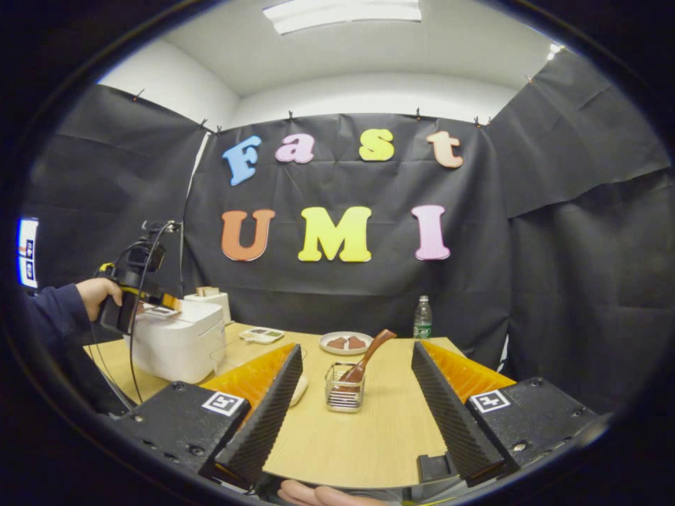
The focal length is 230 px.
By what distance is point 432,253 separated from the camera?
95.3 centimetres

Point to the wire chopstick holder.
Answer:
[344, 393]

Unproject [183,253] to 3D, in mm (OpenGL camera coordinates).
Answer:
(-889, 4, -1076)

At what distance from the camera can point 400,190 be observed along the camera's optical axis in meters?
1.039

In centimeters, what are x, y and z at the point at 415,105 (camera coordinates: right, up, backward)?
(48.7, 110.5, -110.5)

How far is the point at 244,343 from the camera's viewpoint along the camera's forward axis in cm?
73.3

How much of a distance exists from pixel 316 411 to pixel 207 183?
1.383m

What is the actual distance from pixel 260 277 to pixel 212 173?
2.659 ft

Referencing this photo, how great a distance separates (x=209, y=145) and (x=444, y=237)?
157.3 centimetres

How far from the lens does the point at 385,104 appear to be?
3.821 feet

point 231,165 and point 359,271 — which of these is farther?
point 231,165

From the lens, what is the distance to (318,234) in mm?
1075

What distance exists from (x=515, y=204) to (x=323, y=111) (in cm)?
124.6

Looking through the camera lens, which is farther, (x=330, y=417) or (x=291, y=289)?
(x=291, y=289)

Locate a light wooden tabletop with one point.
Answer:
(365, 436)

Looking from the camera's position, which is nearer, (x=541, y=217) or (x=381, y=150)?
(x=541, y=217)

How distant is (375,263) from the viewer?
1.016 metres

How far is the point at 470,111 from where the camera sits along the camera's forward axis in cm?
103.4

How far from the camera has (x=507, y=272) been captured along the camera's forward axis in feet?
2.882
